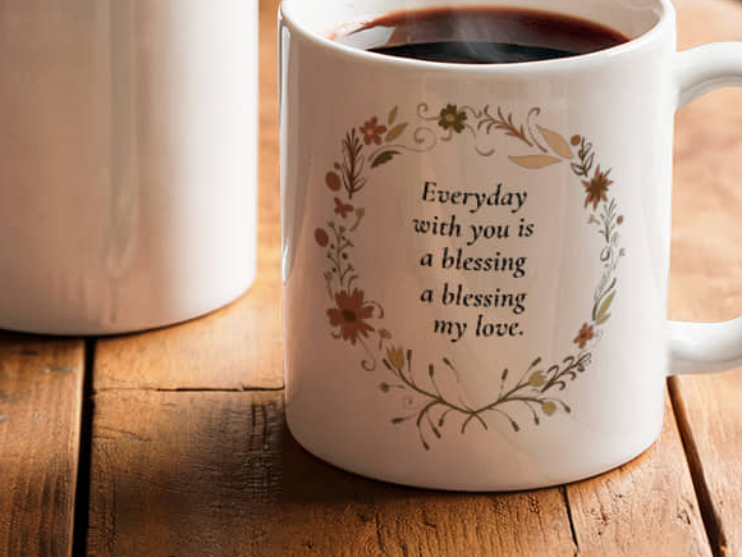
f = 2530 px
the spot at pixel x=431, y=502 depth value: 53 centimeters
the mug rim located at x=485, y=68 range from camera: 50 centimeters
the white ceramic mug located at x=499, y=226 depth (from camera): 51 centimeters
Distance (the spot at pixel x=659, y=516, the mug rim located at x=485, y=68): 10 centimeters
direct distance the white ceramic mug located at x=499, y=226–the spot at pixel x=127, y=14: 11 centimeters
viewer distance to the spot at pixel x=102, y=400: 57 centimeters
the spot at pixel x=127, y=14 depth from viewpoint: 58 centimeters
